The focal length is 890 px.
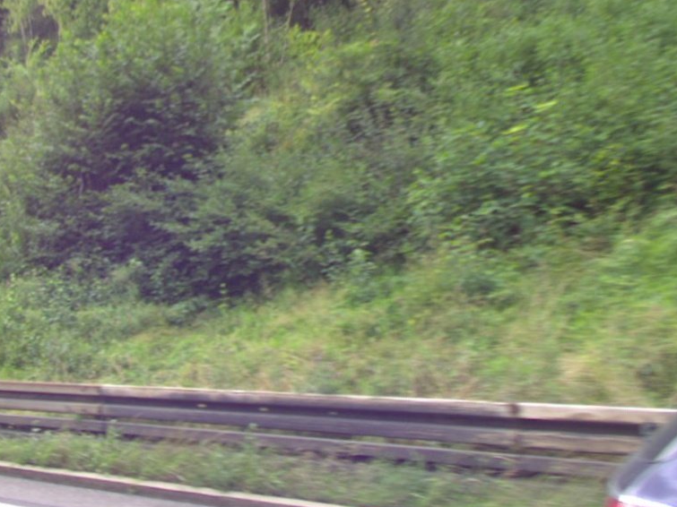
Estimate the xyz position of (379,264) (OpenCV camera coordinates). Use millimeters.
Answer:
(467, 143, 11543)

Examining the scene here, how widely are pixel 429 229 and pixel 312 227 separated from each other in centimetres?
157

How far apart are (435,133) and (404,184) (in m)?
1.05

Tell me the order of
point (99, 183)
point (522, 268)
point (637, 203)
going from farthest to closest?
point (99, 183)
point (637, 203)
point (522, 268)

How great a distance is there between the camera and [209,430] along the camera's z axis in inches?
307

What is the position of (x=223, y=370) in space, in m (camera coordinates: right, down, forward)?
(-1.30, 1.30, 10.23)

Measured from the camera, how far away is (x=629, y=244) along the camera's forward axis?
1028 centimetres

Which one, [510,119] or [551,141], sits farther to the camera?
[510,119]

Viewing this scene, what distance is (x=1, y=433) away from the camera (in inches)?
358

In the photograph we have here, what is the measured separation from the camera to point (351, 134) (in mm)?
15402

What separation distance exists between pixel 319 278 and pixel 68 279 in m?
4.89

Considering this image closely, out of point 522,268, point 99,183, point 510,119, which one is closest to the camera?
point 522,268

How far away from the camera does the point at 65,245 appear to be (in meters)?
15.0

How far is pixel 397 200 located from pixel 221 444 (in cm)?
523

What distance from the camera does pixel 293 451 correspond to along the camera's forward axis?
23.6 feet

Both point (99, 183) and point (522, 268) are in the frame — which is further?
point (99, 183)

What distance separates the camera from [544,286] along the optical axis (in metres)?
9.74

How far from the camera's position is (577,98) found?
39.1 ft

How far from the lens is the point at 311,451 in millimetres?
7244

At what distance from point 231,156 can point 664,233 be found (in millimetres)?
5969

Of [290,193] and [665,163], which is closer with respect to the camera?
[665,163]

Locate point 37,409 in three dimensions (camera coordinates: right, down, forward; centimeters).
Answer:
(-314, 160, 898)

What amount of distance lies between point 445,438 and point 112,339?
617 cm
